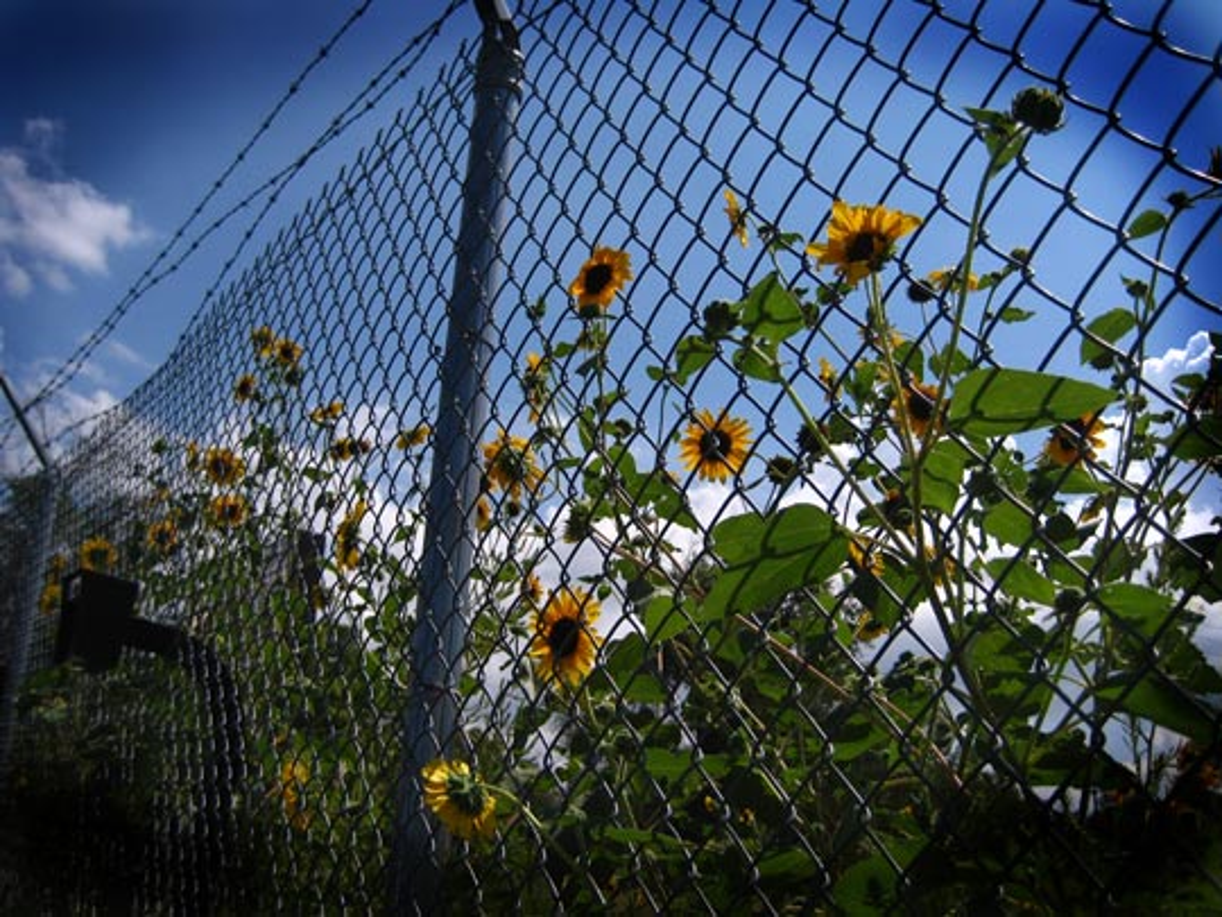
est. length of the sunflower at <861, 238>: 9.0 centimeters
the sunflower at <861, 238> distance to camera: 117.7 centimeters
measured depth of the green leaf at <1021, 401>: 103.0 centimeters
